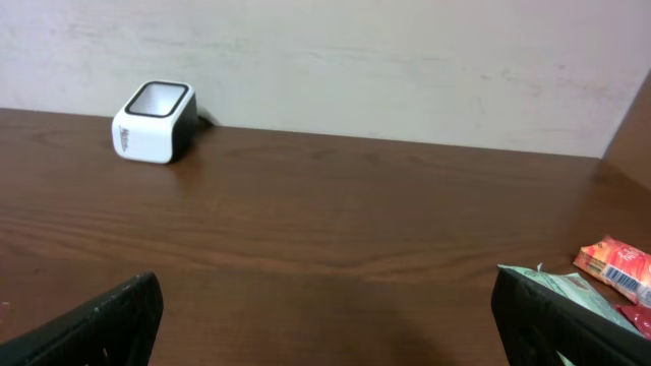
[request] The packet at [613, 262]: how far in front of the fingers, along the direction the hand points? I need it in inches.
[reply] 8.0 in
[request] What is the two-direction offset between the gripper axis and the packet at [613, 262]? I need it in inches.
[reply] right 11.8 in / down 5.7 in
